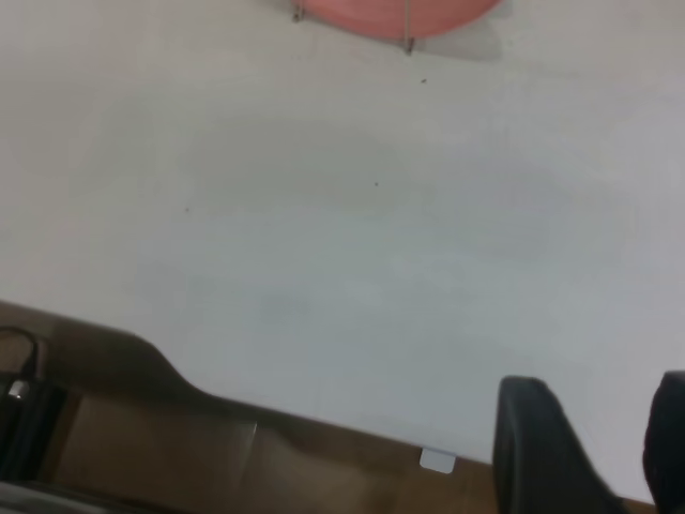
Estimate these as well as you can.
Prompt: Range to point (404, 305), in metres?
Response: 0.408 m.

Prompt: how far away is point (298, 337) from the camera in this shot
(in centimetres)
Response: 40.1 cm.

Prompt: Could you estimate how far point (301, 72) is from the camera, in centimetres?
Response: 45.4 cm.

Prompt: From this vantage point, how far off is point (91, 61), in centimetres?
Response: 45.2 cm.

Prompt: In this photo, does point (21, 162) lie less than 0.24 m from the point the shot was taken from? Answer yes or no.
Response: No.

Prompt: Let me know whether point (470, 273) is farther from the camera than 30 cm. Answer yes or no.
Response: Yes.

